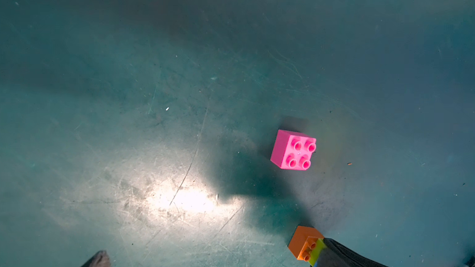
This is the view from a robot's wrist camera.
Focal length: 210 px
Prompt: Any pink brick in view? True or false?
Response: True

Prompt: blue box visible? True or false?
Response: False

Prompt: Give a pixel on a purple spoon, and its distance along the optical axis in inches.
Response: Not in this picture

